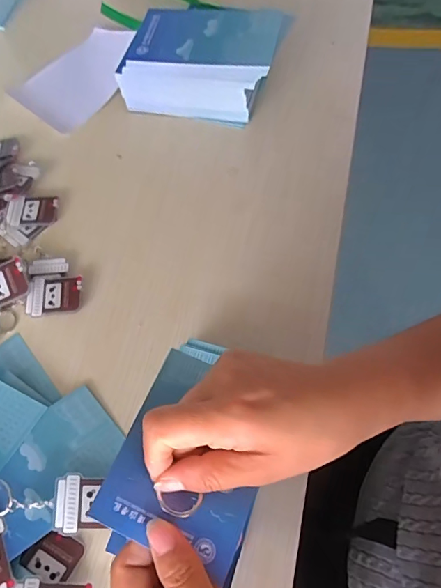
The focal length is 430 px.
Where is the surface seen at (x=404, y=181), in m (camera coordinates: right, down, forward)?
(0.663, -0.391, 1.819)

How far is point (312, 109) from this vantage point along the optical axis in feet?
1.630

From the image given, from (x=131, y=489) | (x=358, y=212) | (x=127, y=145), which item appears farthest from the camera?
(x=358, y=212)

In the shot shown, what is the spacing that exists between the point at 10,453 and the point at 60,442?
37 millimetres

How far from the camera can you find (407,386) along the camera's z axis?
245 mm

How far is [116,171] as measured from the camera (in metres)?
0.463

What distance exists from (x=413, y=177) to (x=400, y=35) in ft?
1.882

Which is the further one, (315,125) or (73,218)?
(315,125)

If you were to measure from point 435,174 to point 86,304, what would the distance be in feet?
5.656

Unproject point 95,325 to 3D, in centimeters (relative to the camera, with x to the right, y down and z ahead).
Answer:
(-11.1, 3.0, 36.3)

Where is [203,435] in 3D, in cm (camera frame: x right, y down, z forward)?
(-0.9, 6.6, 19.2)

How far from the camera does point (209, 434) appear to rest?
19.2 centimetres

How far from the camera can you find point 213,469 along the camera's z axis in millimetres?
208

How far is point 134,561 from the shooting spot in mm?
194

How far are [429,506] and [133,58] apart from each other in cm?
46.4

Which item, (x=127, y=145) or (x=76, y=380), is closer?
(x=76, y=380)

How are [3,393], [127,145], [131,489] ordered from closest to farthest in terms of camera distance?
[131,489]
[3,393]
[127,145]

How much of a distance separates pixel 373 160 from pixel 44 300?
1.656 meters

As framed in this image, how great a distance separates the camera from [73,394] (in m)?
0.326

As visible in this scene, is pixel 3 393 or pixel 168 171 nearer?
pixel 3 393

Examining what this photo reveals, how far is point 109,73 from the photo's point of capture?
0.536m

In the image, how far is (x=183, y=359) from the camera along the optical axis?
29.9cm

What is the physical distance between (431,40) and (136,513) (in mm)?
2133
